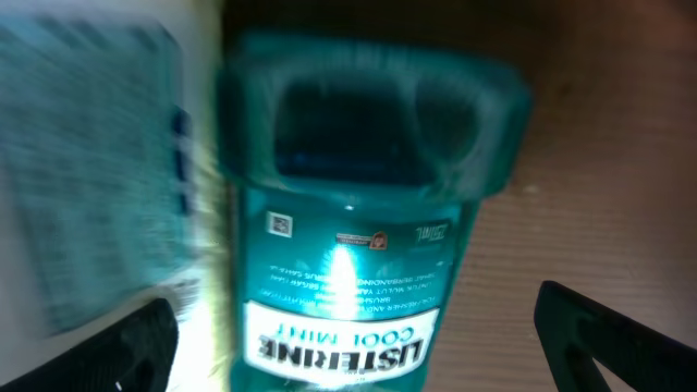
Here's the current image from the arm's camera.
**From the camera, how far is the mouthwash bottle at pixel (349, 250)? (Unit: cm) Reply in plain English.**
I'd say 8.9 cm.

**how far left right up down to get on the mouthwash bottle at pixel (349, 250)
(Unit: cm) Reply in plain English.**
The offset is 0.1 cm right and 2.1 cm up.

